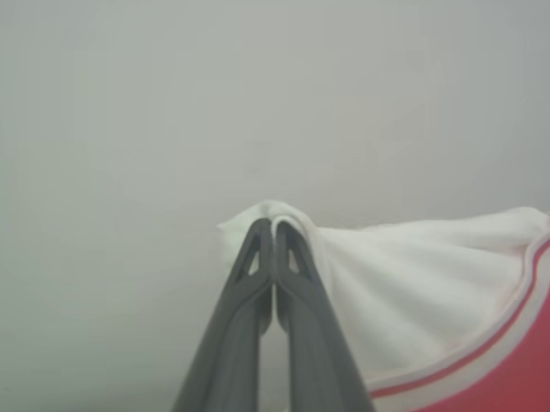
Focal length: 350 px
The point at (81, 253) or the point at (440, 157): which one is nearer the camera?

point at (81, 253)

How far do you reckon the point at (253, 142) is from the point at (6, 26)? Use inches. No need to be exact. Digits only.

11

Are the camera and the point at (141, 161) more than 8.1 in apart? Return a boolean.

True

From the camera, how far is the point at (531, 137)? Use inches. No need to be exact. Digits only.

18

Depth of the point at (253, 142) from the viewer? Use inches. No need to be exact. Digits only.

17

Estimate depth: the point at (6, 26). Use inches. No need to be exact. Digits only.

13

